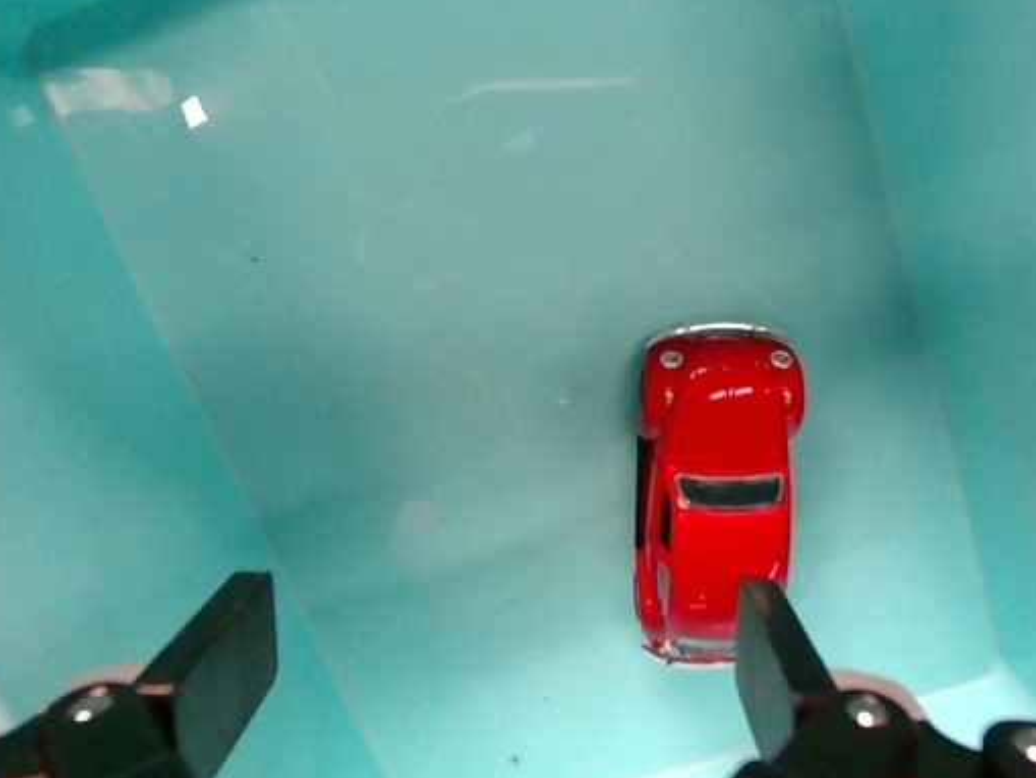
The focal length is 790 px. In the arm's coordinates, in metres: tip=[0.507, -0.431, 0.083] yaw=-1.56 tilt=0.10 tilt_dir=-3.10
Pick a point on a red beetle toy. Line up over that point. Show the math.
Red beetle toy: at (719, 381)
Where the gripper would land: (526, 438)
Error right in the image ~ 0.055 m
Error up in the image ~ 0.024 m
Image right, in the arm's axes = (cos(yaw), sin(yaw)) = (cos(-1.56), sin(-1.56)) = (0.011, -1.000)
Image up, in the arm's axes = (-sin(yaw), cos(yaw)) = (1.000, 0.011)
Move = error right * image right + error up * image up = 0.055 * (0.011, -1.000) + 0.024 * (1.000, 0.011) = (0.025, -0.055) m
Goal = tip + move = (0.507, -0.431) + (0.025, -0.055) = (0.532, -0.486) m
Length of the move = sqrt(0.025**2 + (-0.055)**2) = 0.060 m
Lined up already (within 0.02 m)? 0.060 >= 0.02, so no
